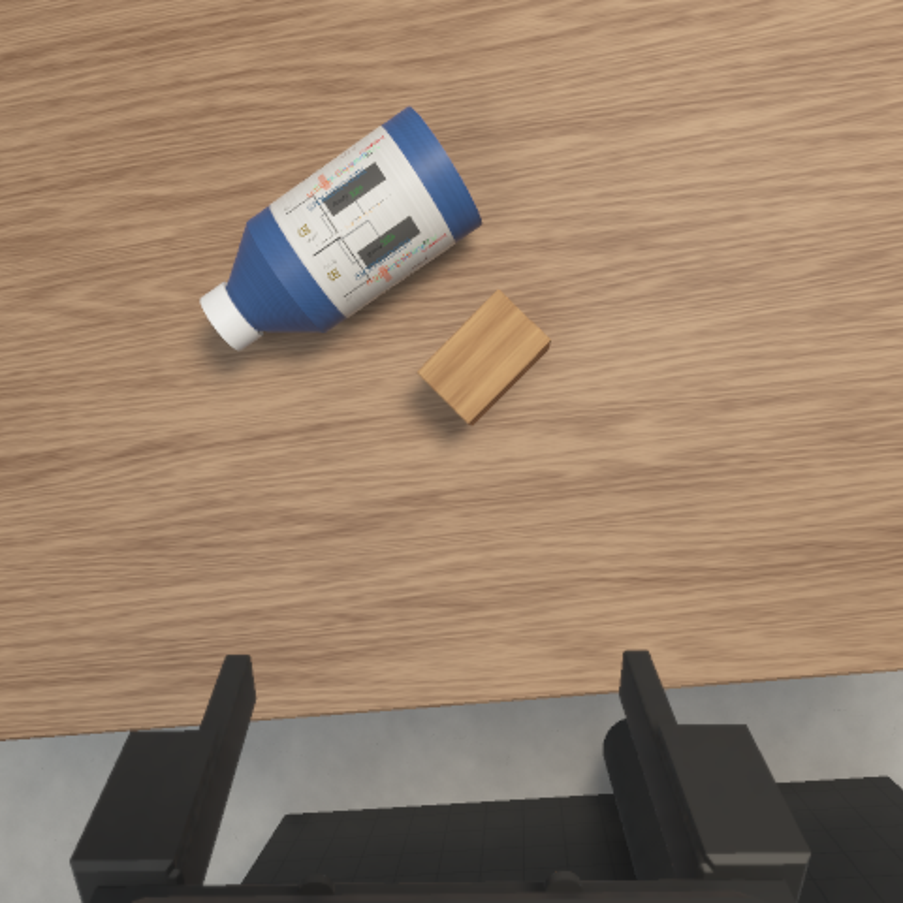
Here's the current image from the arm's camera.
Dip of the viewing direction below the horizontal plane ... 85 deg
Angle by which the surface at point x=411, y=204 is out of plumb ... 63 deg
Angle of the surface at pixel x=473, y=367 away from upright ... 90 deg
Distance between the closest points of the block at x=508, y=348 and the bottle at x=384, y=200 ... 3.0 cm
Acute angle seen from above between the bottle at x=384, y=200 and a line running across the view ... 33 deg
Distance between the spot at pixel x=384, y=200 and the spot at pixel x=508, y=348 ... 8.3 cm
